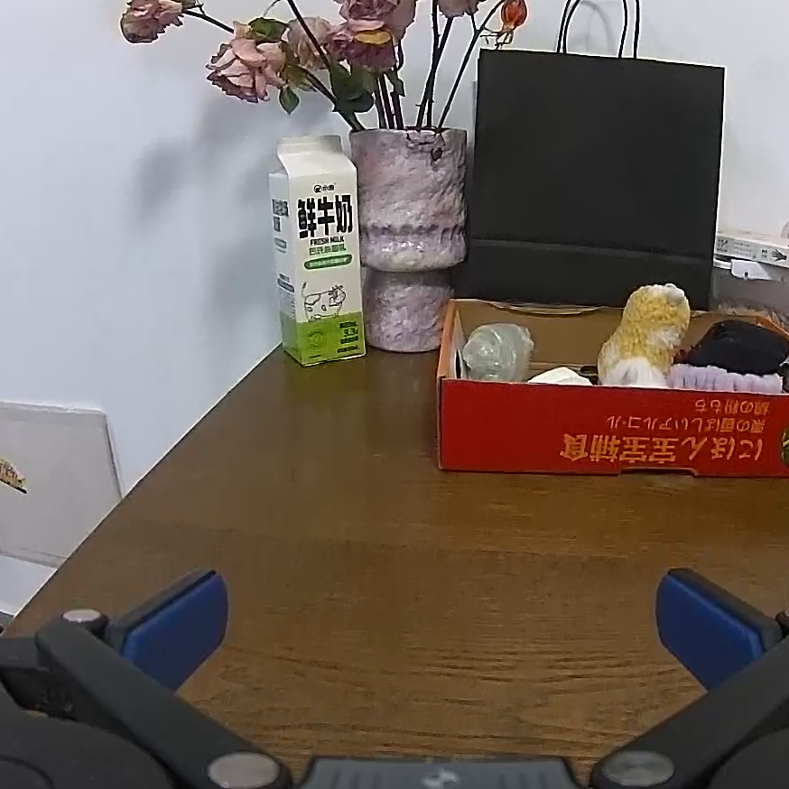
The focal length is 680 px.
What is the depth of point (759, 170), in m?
0.708
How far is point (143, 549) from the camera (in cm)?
39.0
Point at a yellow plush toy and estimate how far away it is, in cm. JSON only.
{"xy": [644, 340], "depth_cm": 52.1}
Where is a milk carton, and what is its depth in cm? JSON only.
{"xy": [316, 250], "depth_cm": 65.5}
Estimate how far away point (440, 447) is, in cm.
48.0
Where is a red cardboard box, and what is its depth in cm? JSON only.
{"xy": [644, 439], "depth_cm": 46.6}
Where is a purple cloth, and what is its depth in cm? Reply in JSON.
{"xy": [727, 377], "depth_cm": 49.5}
